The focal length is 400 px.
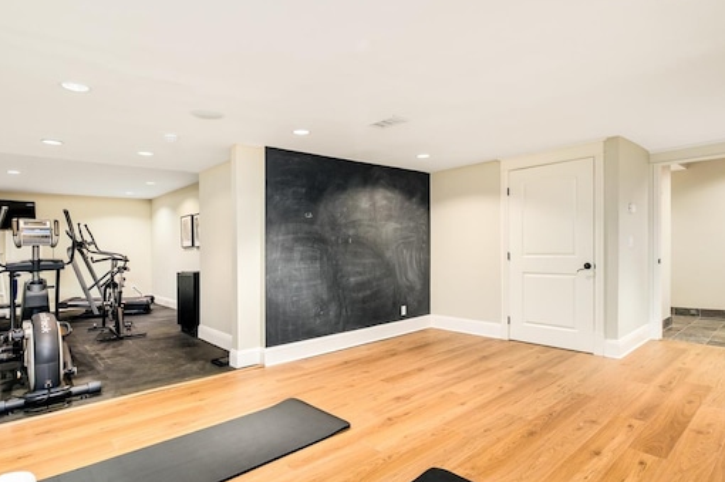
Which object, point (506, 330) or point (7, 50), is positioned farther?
point (506, 330)

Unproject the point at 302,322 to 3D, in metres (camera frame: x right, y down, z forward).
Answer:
(-0.68, 0.91, 4.40)

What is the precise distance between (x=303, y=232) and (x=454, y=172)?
2453 mm

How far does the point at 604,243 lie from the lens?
4268 mm

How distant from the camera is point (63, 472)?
6.83ft

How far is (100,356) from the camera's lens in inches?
175

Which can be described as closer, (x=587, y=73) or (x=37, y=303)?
(x=587, y=73)

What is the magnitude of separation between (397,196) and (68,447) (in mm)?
4347

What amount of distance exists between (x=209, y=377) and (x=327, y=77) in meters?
2.87

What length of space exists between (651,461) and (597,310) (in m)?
2.34

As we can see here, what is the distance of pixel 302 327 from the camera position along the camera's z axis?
4393 millimetres

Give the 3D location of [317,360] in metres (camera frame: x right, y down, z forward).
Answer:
(-0.49, 1.31, 4.27)

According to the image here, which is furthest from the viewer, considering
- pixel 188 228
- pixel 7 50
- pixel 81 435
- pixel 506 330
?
pixel 188 228

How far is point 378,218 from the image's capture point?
5.30 m

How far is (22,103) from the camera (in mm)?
2852

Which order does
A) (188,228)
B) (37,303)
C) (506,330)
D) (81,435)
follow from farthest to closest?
(188,228) → (506,330) → (37,303) → (81,435)

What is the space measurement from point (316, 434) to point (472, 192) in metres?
3.96

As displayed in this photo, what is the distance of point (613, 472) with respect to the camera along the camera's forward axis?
207 cm

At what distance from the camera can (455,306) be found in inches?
221

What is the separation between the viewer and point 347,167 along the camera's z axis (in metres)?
4.99

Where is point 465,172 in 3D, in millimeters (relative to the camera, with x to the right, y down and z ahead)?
(1417, -927, 5571)

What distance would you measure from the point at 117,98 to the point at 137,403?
7.50 feet

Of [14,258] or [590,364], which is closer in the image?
[590,364]
